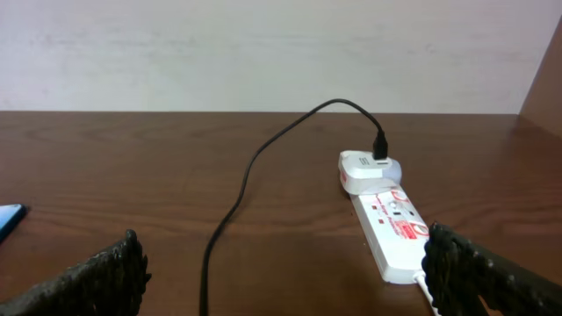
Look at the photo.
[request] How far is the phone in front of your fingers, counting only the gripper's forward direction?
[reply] 201 mm
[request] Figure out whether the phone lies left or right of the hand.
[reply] left
